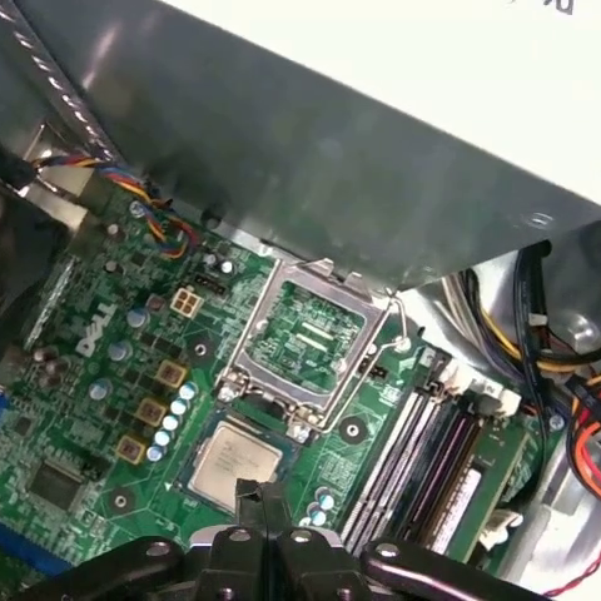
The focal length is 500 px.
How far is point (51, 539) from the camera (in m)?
0.218
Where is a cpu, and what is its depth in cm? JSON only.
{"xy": [234, 465], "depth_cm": 21.2}
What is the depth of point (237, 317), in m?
0.223
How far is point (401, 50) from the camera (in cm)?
8.2
